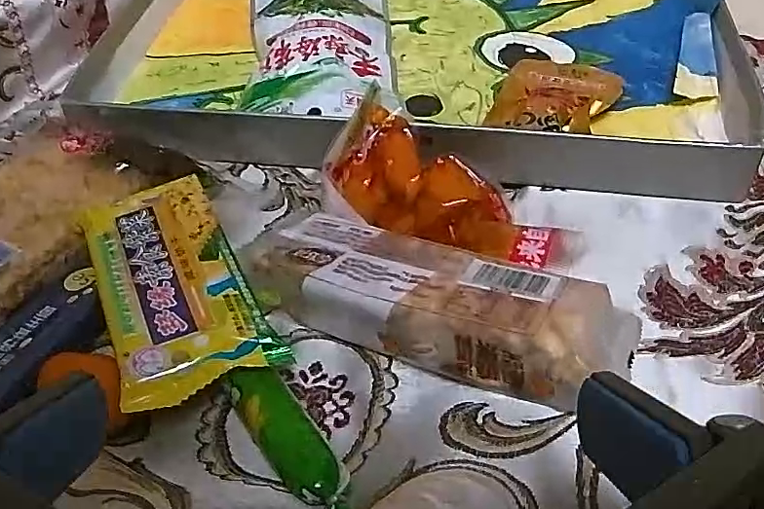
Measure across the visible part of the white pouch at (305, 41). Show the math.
True span ≈ 8.1 cm
Edges: (253, 38), (391, 47)
Span in the image = √((391 − 253)² + (47 − 38)²) = 138 px
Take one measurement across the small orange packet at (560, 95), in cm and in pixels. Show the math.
True span ≈ 6.3 cm
Edges: (497, 91), (616, 100)
Span in the image = √((616 − 497)² + (100 − 91)²) = 119 px
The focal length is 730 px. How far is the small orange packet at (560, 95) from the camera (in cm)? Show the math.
Depth = focal length × true span ÷ span in the image = 730 × 6.3 ÷ 119 = 38.6 cm
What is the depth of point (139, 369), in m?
0.223
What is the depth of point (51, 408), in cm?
10.7
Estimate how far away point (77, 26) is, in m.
0.453
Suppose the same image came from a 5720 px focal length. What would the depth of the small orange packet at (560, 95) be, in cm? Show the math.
Depth = focal length × true span ÷ span in the image = 5720 × 6.3 ÷ 119 = 302.8 cm
